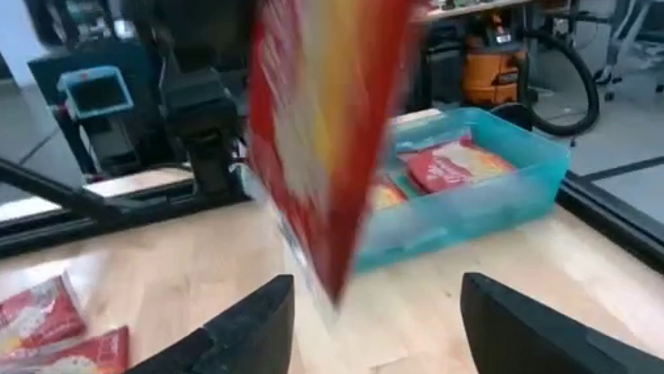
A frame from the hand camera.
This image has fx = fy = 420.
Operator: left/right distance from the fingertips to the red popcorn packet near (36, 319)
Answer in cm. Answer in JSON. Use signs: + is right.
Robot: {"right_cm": -28.9}
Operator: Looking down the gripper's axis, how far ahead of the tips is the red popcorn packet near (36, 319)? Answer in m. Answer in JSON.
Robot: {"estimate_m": 0.233}
